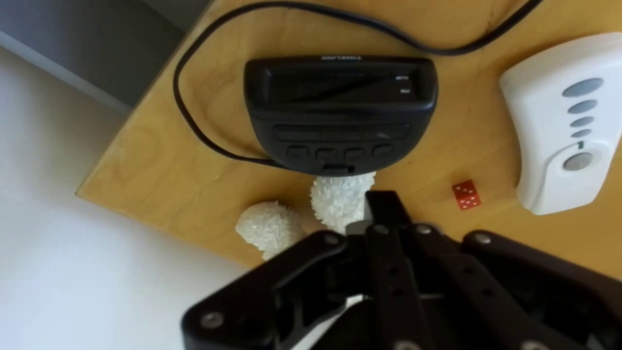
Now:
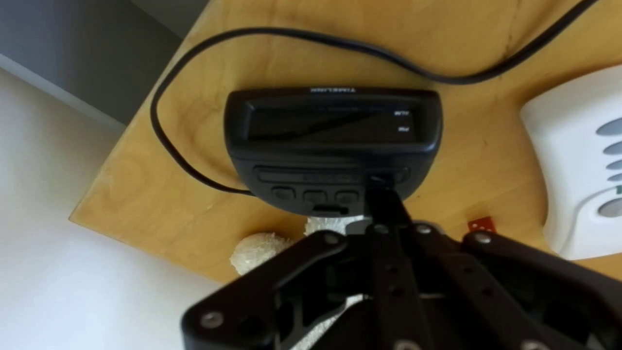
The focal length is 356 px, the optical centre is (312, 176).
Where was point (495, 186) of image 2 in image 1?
[476, 151]
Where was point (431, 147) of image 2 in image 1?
[430, 105]
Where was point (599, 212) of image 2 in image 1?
[564, 166]
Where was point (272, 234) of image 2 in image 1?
[275, 202]
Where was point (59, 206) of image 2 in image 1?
[59, 185]
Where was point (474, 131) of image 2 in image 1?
[459, 99]
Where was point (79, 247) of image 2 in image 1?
[81, 225]
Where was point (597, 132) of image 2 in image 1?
[563, 94]
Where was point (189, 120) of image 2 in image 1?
[204, 90]
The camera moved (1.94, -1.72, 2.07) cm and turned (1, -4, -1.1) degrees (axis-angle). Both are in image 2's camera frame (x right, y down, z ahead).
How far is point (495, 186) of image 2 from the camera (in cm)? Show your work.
In image 1: (476, 151)
Lens distortion: small
Corrected for the turn = (476, 151) rotated by (-1, 4, 1.1) degrees = (507, 160)
Parallax in y = 160 - 186 = -26 px
Pixels from centre = 160 - 176 = -16 px
Depth = (focal length · move down - pixels from centre · move ahead) / parallax = (356 · (-1.72) - (-16) · 2.07) / (-26) = (-612.32 - (-33.12)) / (-26) = -579.2 / (-26) = 22.3 cm
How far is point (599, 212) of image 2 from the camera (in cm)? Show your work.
In image 1: (564, 166)
Lens distortion: small
Corrected for the turn = (564, 166) rotated by (-1, 4, 1.1) degrees = (603, 177)
Parallax in y = 177 - 212 = -35 px
Pixels from centre = 177 - 176 = 1 px
Depth = (focal length · move down - pixels from centre · move ahead) / parallax = (356 · (-1.72) - 1 · 2.07) / (-35) = (-612.32 - 2.07) / (-35) = -614.39 / (-35) = 17.6 cm
